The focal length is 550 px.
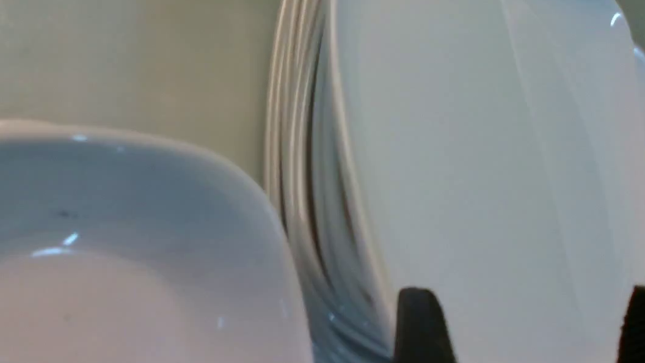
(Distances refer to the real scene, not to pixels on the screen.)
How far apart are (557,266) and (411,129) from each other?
10.7cm

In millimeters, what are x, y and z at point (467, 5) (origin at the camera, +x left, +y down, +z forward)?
(-76, -92, 290)

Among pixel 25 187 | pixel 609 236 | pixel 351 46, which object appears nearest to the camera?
pixel 25 187

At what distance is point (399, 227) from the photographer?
8.76 inches

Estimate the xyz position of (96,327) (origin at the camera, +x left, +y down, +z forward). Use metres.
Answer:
(0.058, 0.038, 0.145)

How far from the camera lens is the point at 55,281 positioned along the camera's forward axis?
5.61 inches

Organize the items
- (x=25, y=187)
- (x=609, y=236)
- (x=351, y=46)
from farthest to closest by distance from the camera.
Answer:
(x=609, y=236), (x=351, y=46), (x=25, y=187)

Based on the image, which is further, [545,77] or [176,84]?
[545,77]

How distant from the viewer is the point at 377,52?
0.24 m

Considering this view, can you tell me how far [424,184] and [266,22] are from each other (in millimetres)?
112

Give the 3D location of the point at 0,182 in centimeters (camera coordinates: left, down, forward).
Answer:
(7.7, 0.0, 13.4)

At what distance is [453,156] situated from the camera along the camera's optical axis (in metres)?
0.25

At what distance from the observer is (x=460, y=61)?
0.28 meters

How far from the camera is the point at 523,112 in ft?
0.96

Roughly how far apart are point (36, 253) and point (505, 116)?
225 mm

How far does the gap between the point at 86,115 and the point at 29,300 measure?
0.302 feet

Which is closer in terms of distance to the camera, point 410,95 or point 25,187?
point 25,187

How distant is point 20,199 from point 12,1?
0.340 feet

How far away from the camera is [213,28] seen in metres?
0.25

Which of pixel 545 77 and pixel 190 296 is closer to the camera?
pixel 190 296

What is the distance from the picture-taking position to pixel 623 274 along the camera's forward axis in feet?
0.99

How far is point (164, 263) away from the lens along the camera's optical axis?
0.16 metres

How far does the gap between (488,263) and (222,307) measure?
0.446 ft
